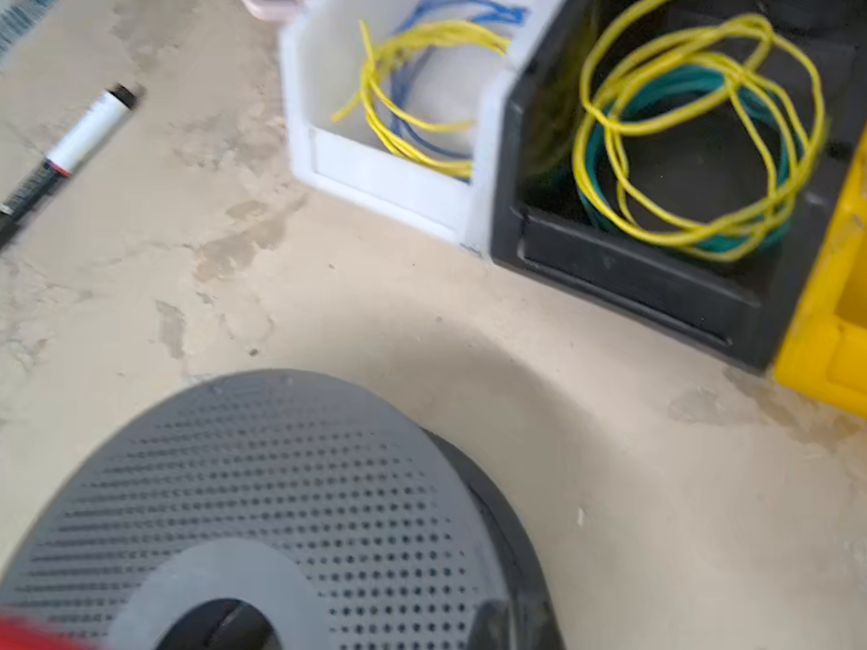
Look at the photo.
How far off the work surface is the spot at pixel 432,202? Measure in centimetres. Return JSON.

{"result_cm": 3.8}

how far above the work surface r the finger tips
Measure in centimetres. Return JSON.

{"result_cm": 15.1}

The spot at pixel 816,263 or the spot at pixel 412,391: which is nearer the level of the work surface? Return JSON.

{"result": "spot at pixel 412,391"}

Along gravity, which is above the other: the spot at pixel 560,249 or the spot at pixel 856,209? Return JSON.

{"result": "spot at pixel 856,209"}

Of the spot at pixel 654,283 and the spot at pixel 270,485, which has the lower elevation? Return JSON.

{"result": "spot at pixel 654,283"}

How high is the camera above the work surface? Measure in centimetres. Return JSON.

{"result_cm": 25.5}

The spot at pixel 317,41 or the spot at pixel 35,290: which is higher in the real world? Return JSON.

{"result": "spot at pixel 317,41"}

